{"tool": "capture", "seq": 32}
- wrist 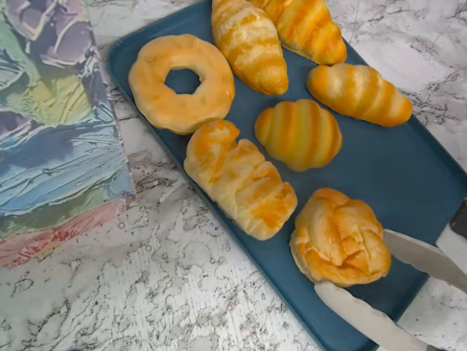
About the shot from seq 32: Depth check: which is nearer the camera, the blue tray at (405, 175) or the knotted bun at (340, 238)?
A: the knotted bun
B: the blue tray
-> A: the knotted bun
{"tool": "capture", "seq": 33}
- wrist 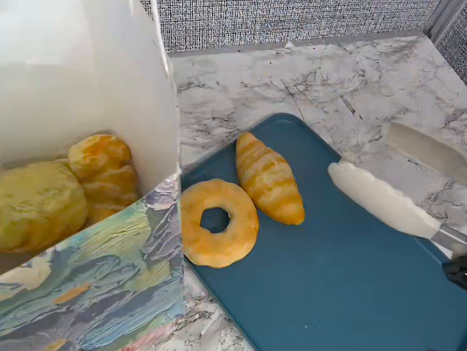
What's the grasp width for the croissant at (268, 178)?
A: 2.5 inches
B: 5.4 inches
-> A: 2.5 inches
